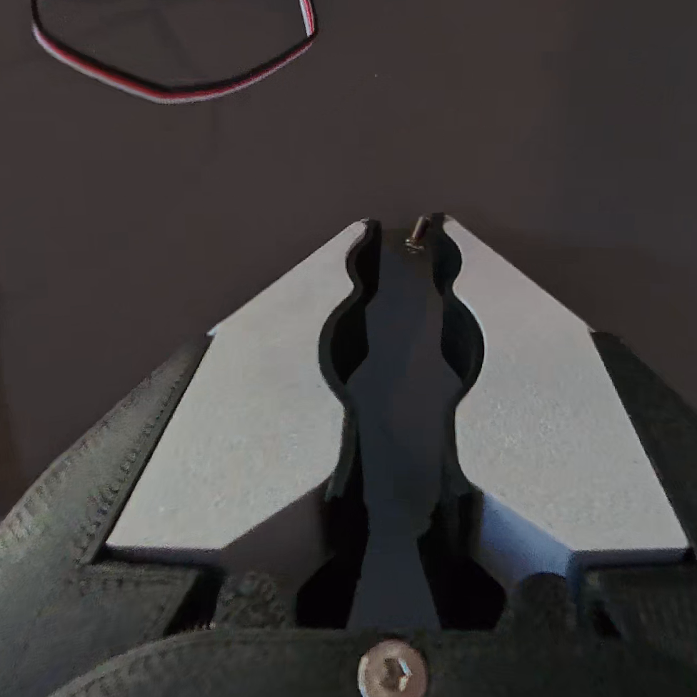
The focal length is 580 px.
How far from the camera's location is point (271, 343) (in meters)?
0.096

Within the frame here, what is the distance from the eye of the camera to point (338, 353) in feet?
0.333

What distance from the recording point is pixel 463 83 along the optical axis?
0.153 metres

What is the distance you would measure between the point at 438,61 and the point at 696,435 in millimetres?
125

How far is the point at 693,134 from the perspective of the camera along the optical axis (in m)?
0.146

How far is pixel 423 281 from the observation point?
0.152 metres

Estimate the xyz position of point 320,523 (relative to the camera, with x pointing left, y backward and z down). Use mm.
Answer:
(3, -75, 21)

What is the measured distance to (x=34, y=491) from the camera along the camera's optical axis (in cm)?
7.8

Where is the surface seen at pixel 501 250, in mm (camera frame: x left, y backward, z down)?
(-42, -150, -27)

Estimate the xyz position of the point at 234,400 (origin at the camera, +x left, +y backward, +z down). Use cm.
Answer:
(1.6, -8.7, 0.7)

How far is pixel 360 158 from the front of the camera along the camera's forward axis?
6.09 inches

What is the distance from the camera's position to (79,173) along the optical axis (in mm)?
161

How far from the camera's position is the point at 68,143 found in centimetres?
16.2
